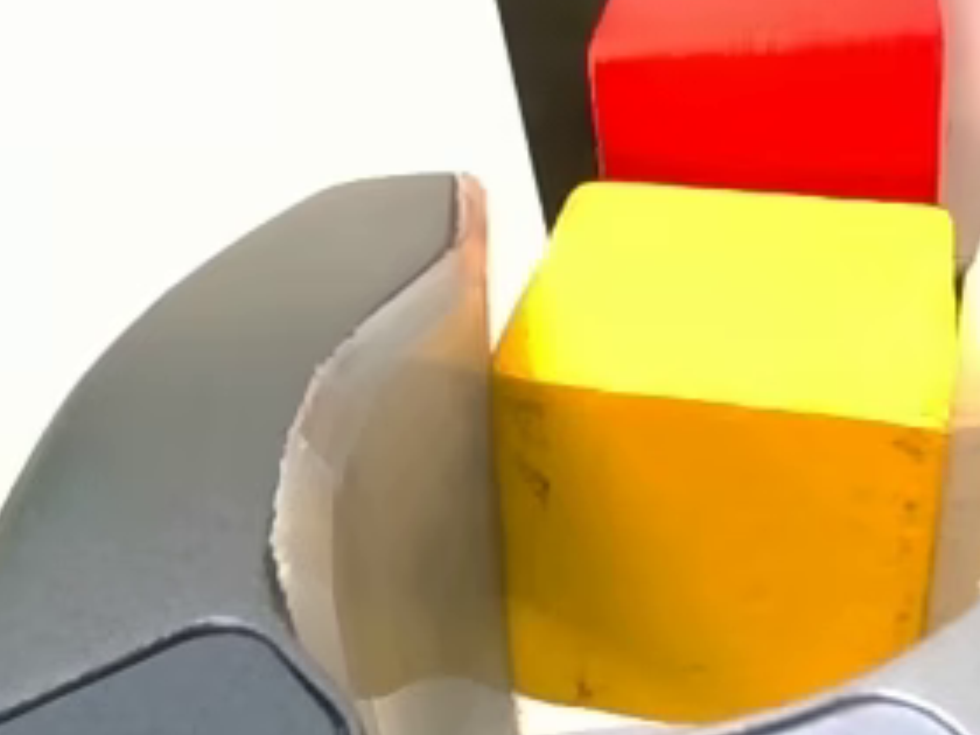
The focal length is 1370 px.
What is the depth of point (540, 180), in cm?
21.7
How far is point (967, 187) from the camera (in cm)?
20.3
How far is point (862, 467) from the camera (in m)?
0.111
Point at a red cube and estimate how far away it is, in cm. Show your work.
Position in the image: (761, 68)
Edge pixels: (589, 66), (943, 66)
Size in the image = 943 - 589 = 354 px
Actual size: about 4.0 cm
Depth = focal length * actual size / size in the image = 1370 * 4.0 / 354 = 15.5 cm
